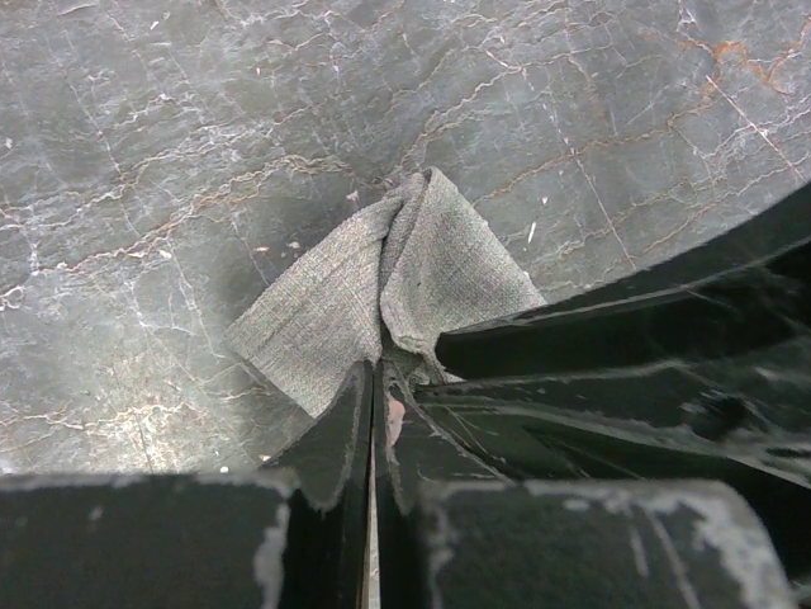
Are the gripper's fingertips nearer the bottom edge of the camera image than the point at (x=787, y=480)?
No.
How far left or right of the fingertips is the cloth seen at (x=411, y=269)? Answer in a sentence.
The arm's lateral step to align the jaws with the cloth is 1.1 cm to the right.
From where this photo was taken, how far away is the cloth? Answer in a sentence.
The z-distance from the camera to the cloth is 16.9 cm.
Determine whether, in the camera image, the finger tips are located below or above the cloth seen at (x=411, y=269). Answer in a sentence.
The finger tips appear below the cloth seen at (x=411, y=269) in the camera image.
